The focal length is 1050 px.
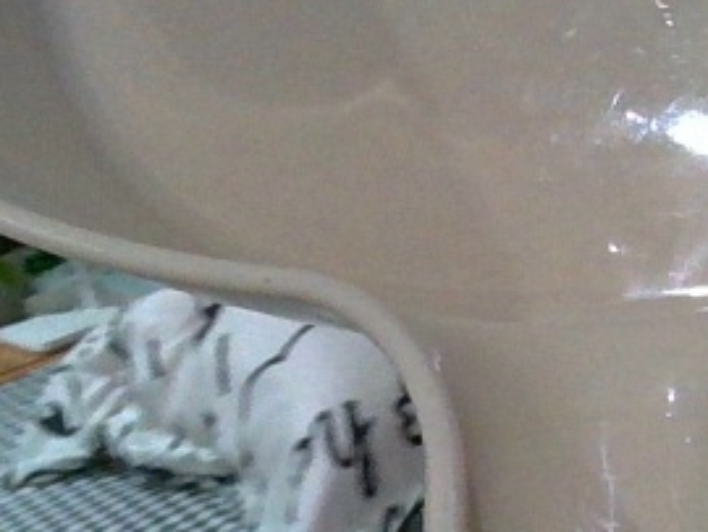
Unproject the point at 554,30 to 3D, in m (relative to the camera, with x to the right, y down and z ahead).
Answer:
(0.032, -0.037, 0.164)

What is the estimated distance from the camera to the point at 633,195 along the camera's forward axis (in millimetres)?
146

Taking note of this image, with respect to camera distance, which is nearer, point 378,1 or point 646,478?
point 646,478

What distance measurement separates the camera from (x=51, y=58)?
0.608 ft

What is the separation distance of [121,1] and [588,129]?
8.8 cm

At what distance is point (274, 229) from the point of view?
16.3 centimetres

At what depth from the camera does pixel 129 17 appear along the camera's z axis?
191mm

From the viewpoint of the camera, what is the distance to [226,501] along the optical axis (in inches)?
36.76

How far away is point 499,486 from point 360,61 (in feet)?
0.339

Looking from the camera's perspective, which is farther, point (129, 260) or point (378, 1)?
point (378, 1)

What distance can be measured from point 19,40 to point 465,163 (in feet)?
0.258

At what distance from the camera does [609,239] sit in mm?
142

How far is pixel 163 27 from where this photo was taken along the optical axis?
0.189 m

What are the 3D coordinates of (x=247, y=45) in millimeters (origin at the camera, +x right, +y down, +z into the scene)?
(-17, -37, 184)

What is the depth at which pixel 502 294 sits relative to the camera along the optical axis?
0.143 m

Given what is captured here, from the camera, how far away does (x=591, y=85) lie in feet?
0.517

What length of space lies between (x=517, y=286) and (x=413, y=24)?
0.179 ft

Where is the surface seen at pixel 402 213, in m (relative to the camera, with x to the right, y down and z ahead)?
(0.008, -0.008, 0.158)

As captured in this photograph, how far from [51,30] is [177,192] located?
41 mm
